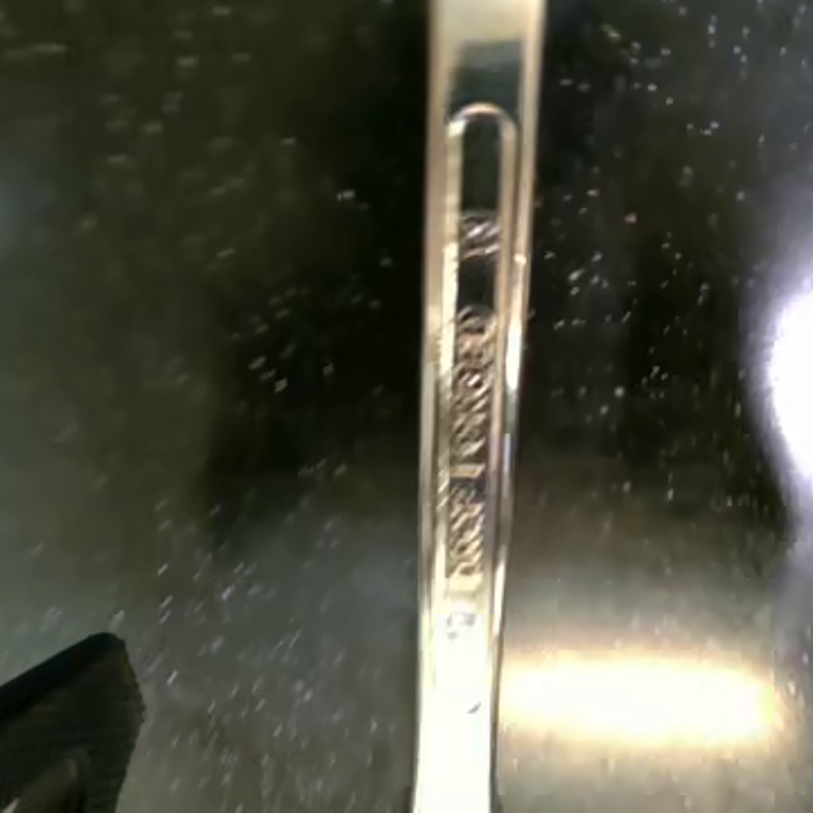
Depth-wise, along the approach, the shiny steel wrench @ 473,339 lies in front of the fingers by 0.02 m.
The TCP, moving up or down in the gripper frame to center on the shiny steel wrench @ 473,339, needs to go 0.04 m up.
